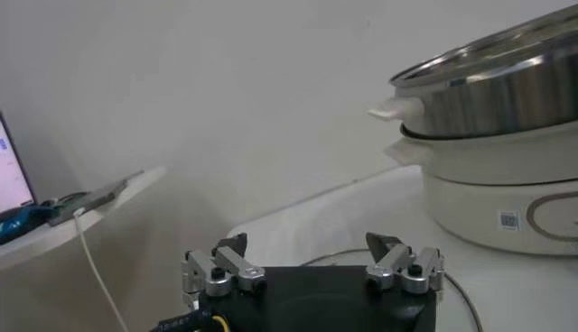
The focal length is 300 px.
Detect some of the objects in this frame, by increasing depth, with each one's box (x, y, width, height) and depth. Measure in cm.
stainless steel steamer pot: [370, 5, 208, 134], 24.7 cm
white electric cooker: [369, 5, 209, 250], 27.9 cm
gray flat device: [48, 171, 94, 55], 39.1 cm
laptop screen: [0, 115, 34, 98], 62.6 cm

